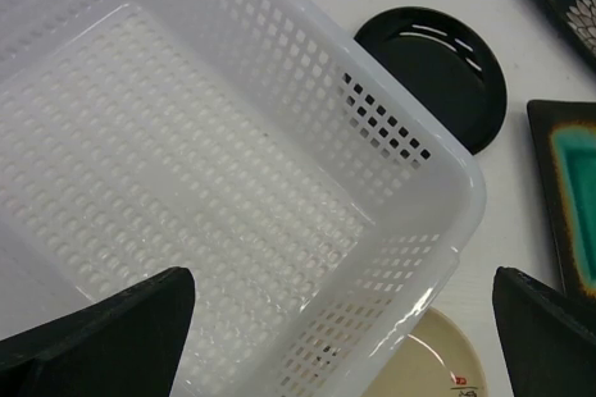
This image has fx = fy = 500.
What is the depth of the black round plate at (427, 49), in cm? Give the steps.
Actual span ~ 13.9 cm
Edges: (389, 10), (503, 121)
Apparent span = sqrt((503 - 389)**2 + (121 - 10)**2) = 159 px
Depth = focal length * actual span / apparent span = 500 * 13.9 / 159 = 43.7 cm
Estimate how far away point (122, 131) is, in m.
0.364
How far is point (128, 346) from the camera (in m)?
0.110
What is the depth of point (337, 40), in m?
0.312
